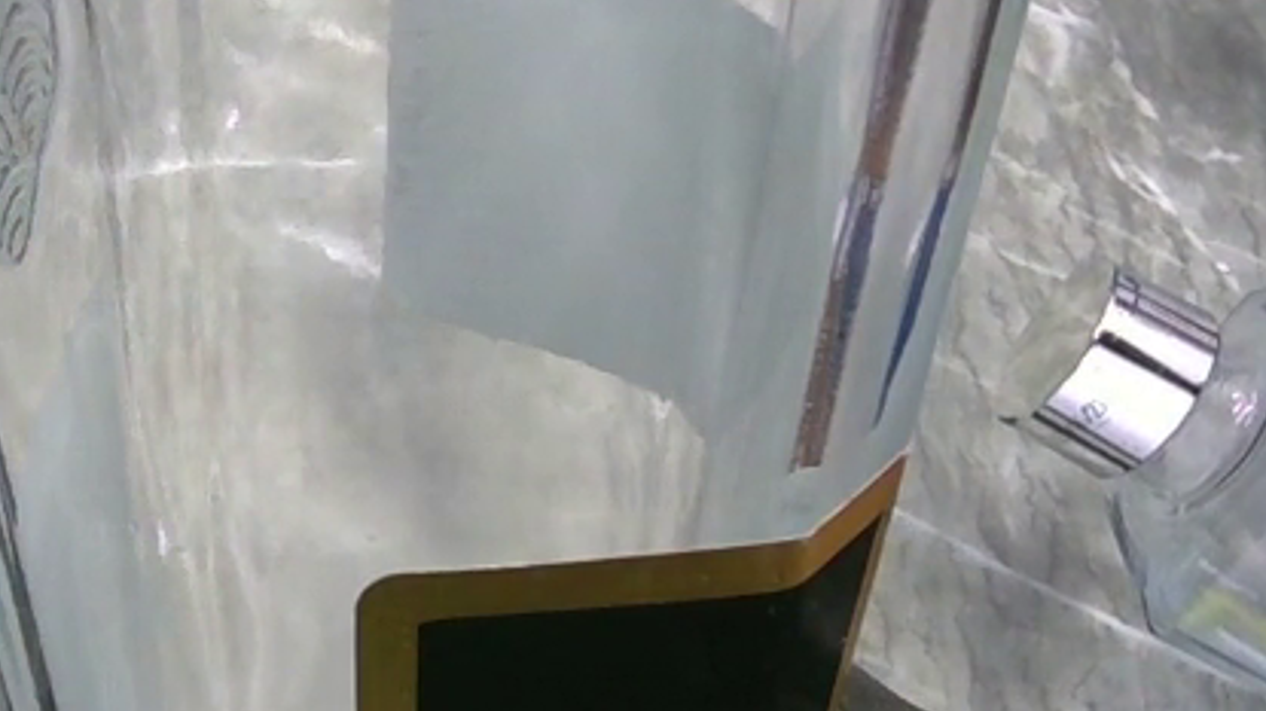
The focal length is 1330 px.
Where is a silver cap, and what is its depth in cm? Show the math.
Pixel: (1133, 373)
Edges: (1065, 449), (1152, 291)
Size in the image = √((1152 - 1065)² + (449 - 291)²) = 180 px
True size ≈ 3.0 cm
Depth = focal length · true size / size in the image = 1330 · 3.0 / 180 = 22.2 cm
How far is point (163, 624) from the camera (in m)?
0.08
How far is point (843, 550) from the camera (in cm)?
7.8
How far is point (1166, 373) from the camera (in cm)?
22.3
